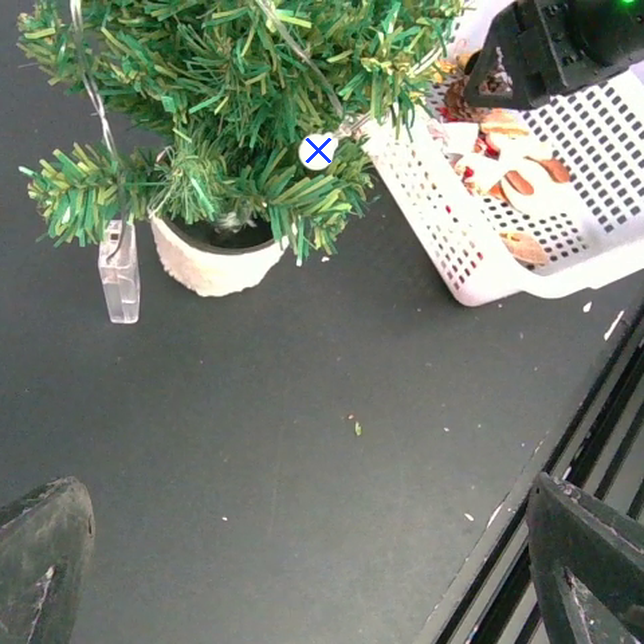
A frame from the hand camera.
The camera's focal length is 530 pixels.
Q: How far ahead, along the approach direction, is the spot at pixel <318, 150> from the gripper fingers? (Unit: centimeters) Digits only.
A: 16.9
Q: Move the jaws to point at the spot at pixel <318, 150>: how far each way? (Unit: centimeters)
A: right: 0.1 and up: 4.1
